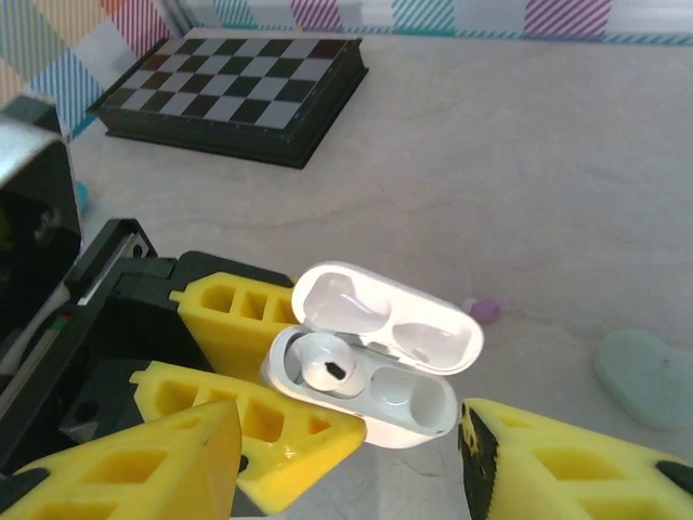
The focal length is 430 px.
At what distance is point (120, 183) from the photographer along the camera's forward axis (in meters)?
0.543

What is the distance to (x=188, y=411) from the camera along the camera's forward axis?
0.275ft

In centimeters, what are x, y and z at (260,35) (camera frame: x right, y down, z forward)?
(-13.3, -37.1, 69.3)

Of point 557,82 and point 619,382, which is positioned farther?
point 557,82

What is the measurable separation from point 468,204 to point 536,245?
71mm

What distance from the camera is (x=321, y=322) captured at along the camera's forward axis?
0.406ft

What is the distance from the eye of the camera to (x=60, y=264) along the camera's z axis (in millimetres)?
115

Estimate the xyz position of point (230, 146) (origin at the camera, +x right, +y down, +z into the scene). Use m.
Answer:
(-0.131, -0.135, 0.500)

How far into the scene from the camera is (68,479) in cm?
6.1

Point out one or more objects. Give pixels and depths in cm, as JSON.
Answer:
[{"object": "white charging case", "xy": [374, 379], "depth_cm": 12.4}, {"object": "tiny purple earbud", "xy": [484, 310], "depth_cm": 31.0}]

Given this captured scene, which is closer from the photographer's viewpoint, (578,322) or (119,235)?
(119,235)

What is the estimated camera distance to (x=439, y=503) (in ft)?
0.856

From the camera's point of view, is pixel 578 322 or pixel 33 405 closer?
pixel 33 405

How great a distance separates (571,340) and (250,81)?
44.6 centimetres

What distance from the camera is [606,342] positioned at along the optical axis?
26.4cm

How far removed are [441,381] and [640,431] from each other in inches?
8.04

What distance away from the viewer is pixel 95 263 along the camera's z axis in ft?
0.477

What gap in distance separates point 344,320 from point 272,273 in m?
0.035
